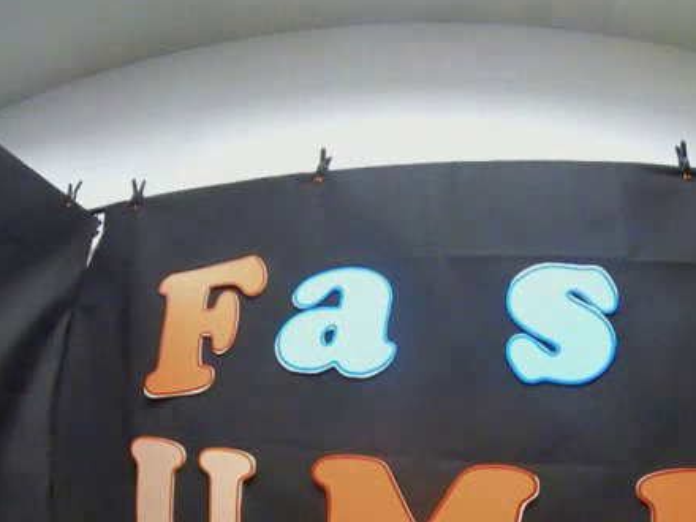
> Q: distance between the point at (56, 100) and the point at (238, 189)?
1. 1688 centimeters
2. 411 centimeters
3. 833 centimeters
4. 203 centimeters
4
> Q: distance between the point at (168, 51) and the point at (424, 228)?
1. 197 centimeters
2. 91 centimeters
1
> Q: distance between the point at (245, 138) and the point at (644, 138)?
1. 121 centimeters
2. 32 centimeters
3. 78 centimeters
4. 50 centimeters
1
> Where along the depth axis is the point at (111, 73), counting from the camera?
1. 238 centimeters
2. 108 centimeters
1
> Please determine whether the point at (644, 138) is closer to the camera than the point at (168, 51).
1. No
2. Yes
2
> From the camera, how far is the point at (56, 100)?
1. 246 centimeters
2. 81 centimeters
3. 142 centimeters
1
